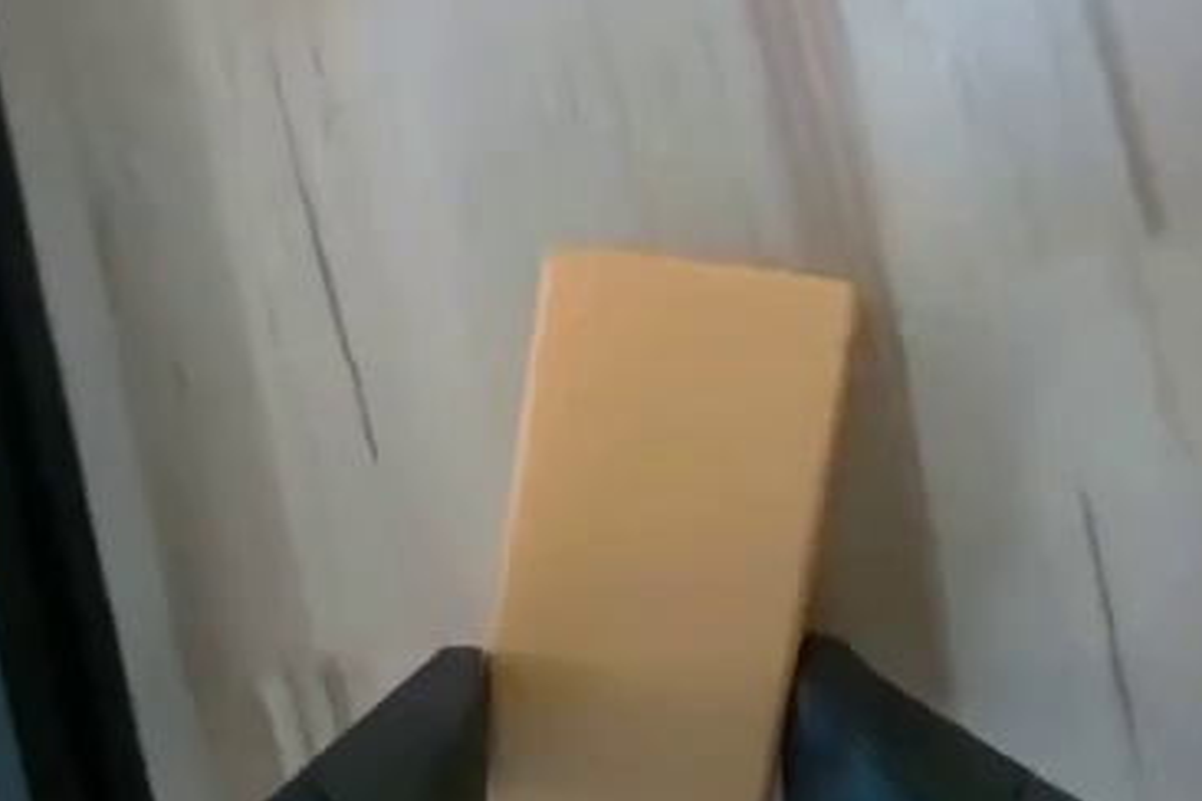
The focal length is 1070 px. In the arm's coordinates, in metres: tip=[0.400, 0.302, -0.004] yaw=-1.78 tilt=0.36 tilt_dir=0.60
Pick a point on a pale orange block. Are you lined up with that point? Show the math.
Pale orange block: pixel (674, 540)
Spot straight below the gripper: (640, 700)
Offset right in the picture ≈ 0.005 m
Offset up in the picture ≈ 0.018 m
Picture right, in the arm's axes = (cos(yaw), sin(yaw)) = (cos(-1.78), sin(-1.78)) = (-0.208, -0.978)
Picture up, in the arm's axes = (-sin(yaw), cos(yaw)) = (0.978, -0.208)
Move = offset right * picture right + offset up * picture up = 0.005 * (-0.208, -0.978) + 0.018 * (0.978, -0.208) = (0.017, -0.009) m
Goal = tip + move = (0.400, 0.302) + (0.017, -0.009) = (0.417, 0.293) m
Distance to move = sqrt(0.017^2 + (-0.009)^2) = 0.019 m
Lined up (within 0.02 m)? 0.019 < 0.02, so yes
